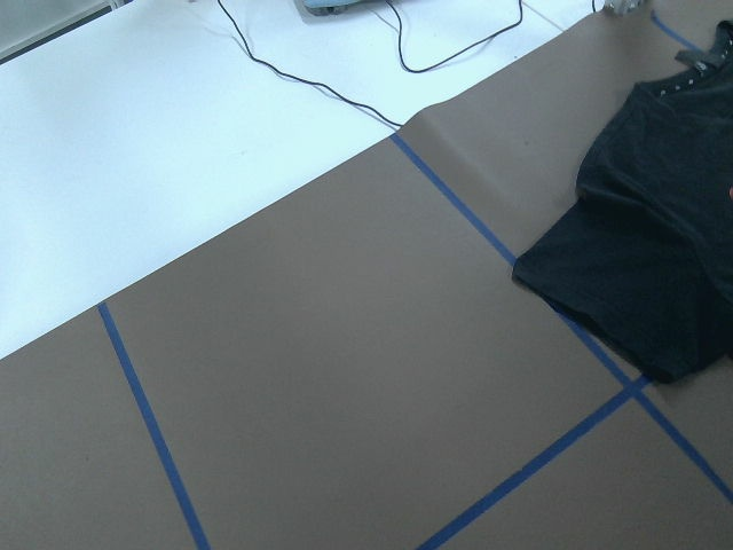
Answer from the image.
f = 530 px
[request] Checking: how far is the point at <55, 300> from my camera right now?
[reply] 28.8 inches
[request] From where this photo was taken, how far away is the point at <477, 85>?
[reply] 27.8 inches
[request] Tell me the distance from the camera to the point at <305, 134>.
[reply] 33.0 inches
[request] Please report the distance between the lens and the point at <412, 46>.
[reply] 35.9 inches
[request] Can you tell me which is farther away, the point at <535, 533> or the point at <544, 128>?
[reply] The point at <544, 128>
[request] In this picture, how far from the camera is the point at <263, 454>?
[reply] 19.9 inches
